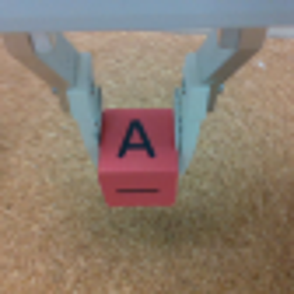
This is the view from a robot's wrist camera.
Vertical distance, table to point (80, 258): 0.0 centimeters
